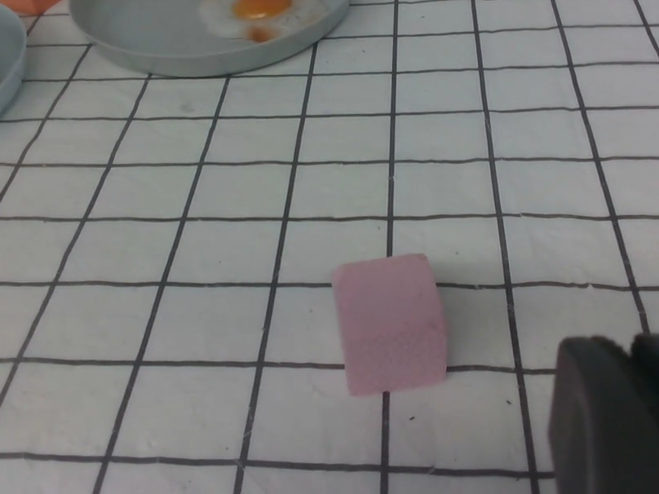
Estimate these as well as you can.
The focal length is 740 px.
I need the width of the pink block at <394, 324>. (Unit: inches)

roughly 1.4 in

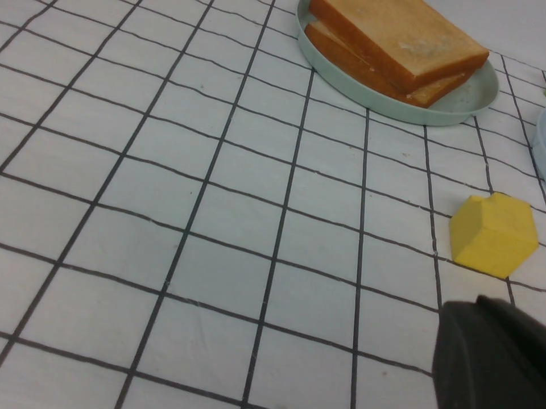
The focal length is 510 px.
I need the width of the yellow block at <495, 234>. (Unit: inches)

roughly 2.0 in

